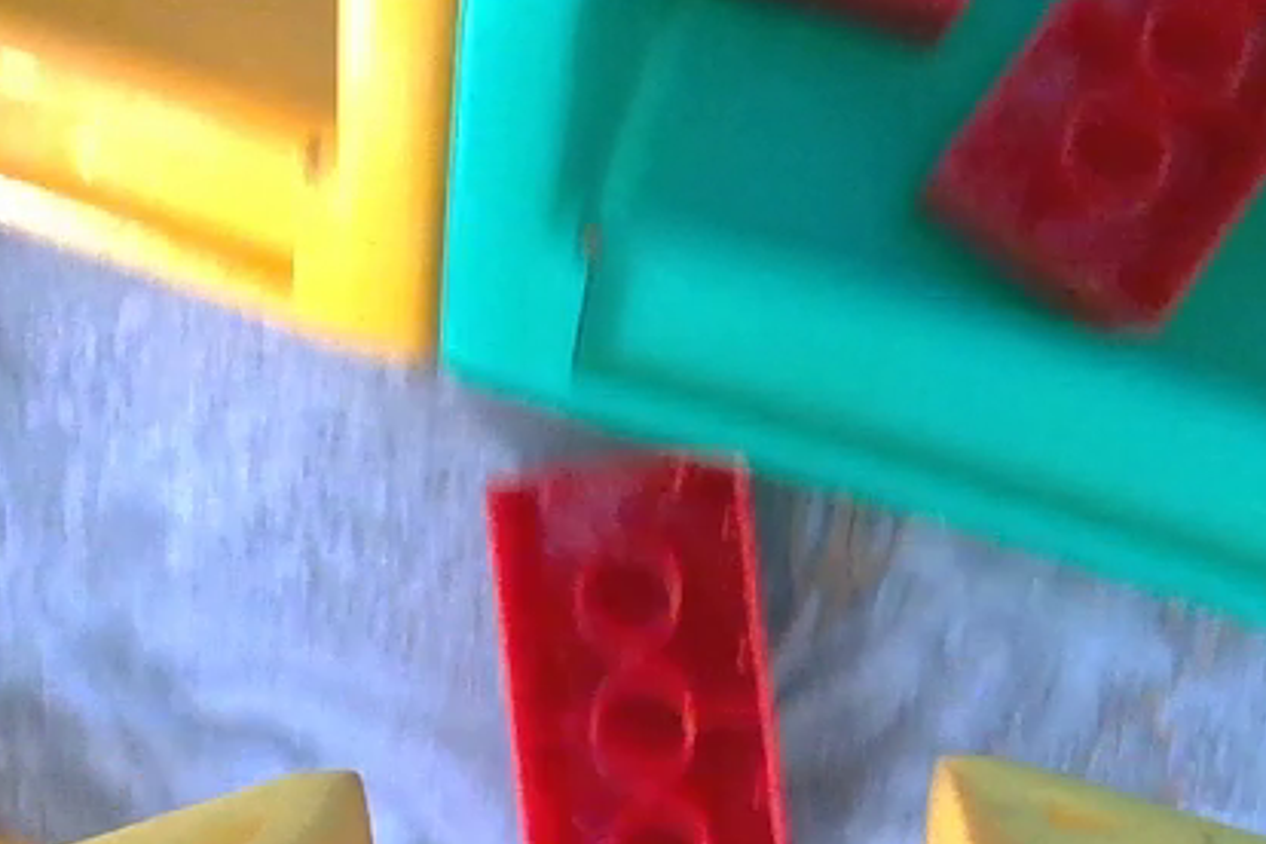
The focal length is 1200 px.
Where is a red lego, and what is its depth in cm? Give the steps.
Pixel: (640, 720)
Endpoints: (513, 743), (771, 715)
Size in the image = sqrt((771 - 513)^2 + (743 - 715)^2) = 260 px
Actual size ≈ 3.2 cm
Distance = focal length * actual size / size in the image = 1200 * 3.2 / 260 = 14.8 cm
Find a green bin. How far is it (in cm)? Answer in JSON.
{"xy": [879, 292], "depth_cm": 12.0}
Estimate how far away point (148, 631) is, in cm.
17.0
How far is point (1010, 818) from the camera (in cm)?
7.8
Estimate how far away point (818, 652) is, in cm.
16.4
